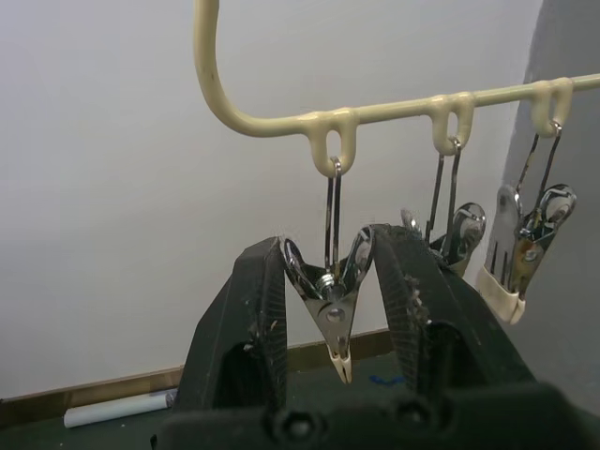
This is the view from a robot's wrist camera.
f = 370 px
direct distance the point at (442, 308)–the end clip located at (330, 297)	44 millimetres
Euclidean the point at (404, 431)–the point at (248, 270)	46 millimetres
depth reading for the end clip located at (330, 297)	107 millimetres
